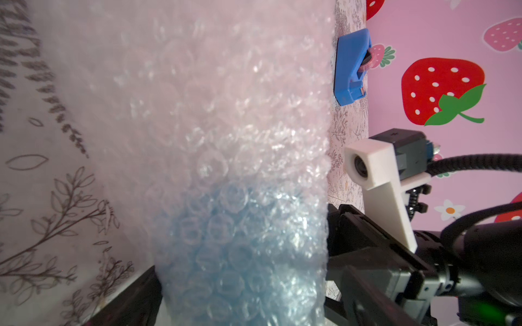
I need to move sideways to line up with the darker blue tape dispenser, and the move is 171 mm right.
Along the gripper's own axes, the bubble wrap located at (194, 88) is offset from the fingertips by 19 mm left, 83 mm up and 2 mm back.
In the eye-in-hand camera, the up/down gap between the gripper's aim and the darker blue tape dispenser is 105 mm up.
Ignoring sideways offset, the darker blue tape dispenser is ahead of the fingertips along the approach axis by 299 mm.
